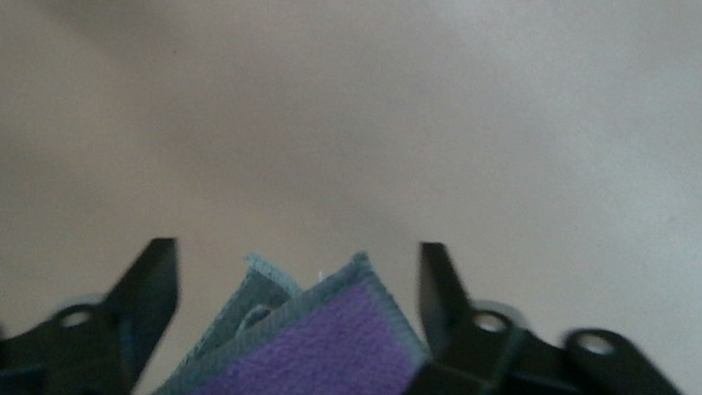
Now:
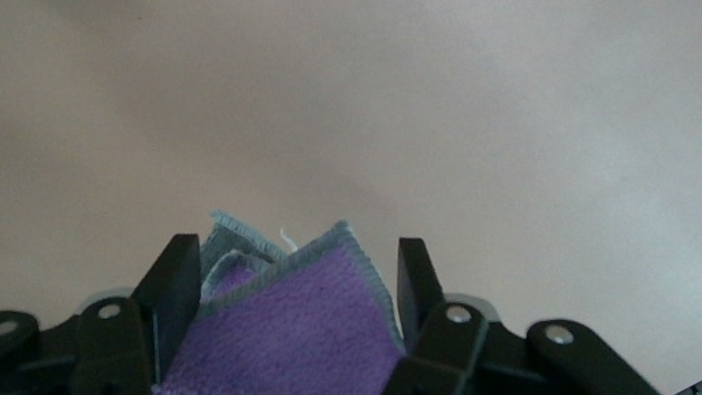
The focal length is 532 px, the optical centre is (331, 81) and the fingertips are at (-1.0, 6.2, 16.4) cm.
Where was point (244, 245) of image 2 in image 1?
[278, 293]
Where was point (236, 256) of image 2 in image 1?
[262, 311]
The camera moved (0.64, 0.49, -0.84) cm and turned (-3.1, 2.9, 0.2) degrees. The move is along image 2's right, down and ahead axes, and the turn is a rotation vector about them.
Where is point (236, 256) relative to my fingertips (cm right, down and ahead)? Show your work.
In image 1: (262, 311)
Lens distortion: small
Without the rotation = (262, 311) rotated by (3.1, -2.9, -0.2) degrees = (237, 279)
Parallax in y = 279 - 256 = 23 px
Pixels from centre = 279 - 81 = 198 px
Depth = (focal length * move down - pixels from centre * move ahead) / parallax = (532 * 0.49 - 198 * (-0.84)) / 23 = (260.68 - (-166.32)) / 23 = 427 / 23 = 18.6 cm
Right of the camera = (x - centre x) * depth / focal length = (236 - 331) * 18.6 / 532 = -3.3 cm
Down from the camera = (y - centre y) * depth / focal length = (256 - 81) * 18.6 / 532 = 6.1 cm
Offset = (right, down, depth) - fingertips = (-3.3, 6.1, 18.6) - (-1.0, 6.2, 16.4) = (-2.3, -0.1, 2.2) cm
Between the fingers? no
